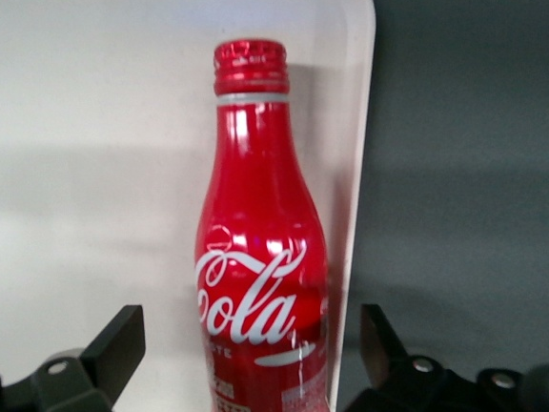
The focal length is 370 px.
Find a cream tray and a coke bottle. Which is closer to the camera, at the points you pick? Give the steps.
Cream tray: at (85, 99), depth ≈ 18.1 cm
Coke bottle: at (260, 241), depth ≈ 13.5 cm
Compare the depths: 13.5 < 18.1
Answer: coke bottle
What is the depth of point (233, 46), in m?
0.137
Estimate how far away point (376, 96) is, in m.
0.174
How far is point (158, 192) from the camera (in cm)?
18.5
